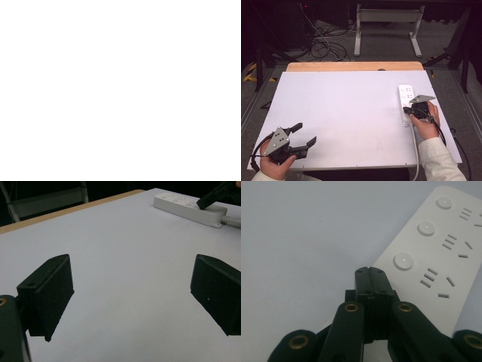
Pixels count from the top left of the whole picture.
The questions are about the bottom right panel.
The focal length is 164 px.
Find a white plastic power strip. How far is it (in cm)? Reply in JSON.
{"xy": [444, 252], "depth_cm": 12.5}
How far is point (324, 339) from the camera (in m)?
0.06
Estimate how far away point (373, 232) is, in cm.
17.4
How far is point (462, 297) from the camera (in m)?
0.11
